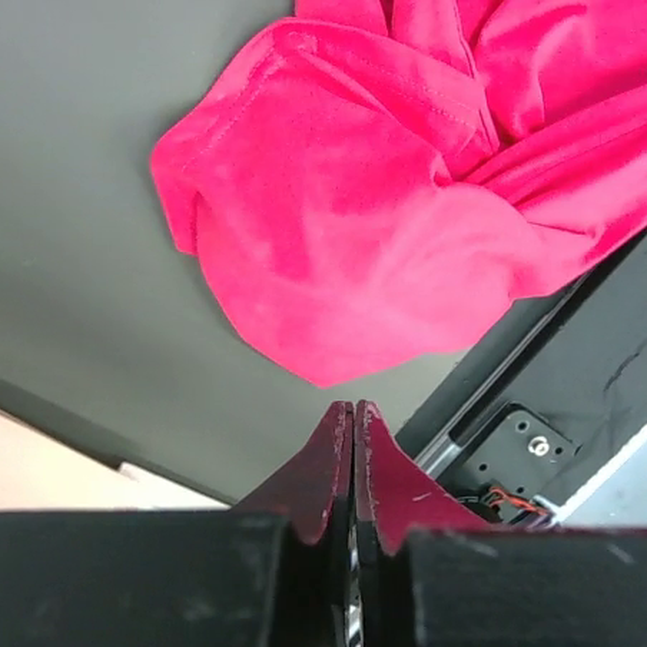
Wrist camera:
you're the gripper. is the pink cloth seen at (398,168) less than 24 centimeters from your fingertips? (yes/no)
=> Yes
